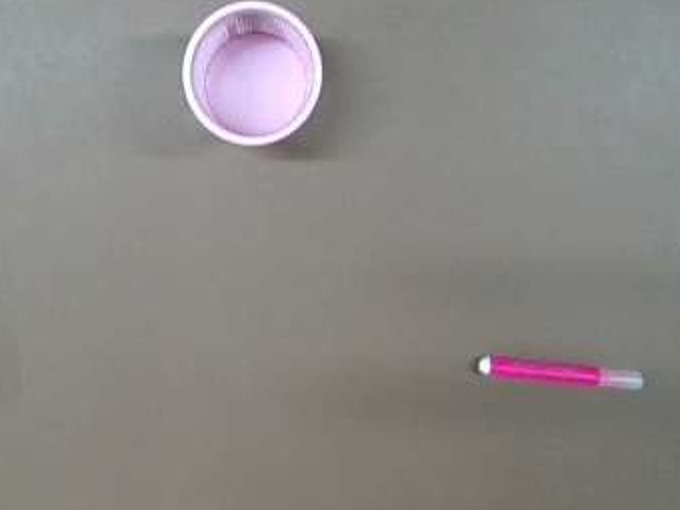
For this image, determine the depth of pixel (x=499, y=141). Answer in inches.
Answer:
The distance from the camera to pixel (x=499, y=141) is 24.7 in.
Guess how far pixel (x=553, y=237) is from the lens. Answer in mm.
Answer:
The depth of pixel (x=553, y=237) is 640 mm.
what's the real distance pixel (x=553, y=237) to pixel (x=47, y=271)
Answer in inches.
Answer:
Pixel (x=47, y=271) lies at a distance from pixel (x=553, y=237) of about 16.1 in.
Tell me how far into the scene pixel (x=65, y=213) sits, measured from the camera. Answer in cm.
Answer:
From the viewpoint of this photo, pixel (x=65, y=213) is 60.6 cm away.
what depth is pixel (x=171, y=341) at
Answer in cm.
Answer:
The camera is separated from pixel (x=171, y=341) by 62.6 cm.
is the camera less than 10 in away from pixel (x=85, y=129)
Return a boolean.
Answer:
false
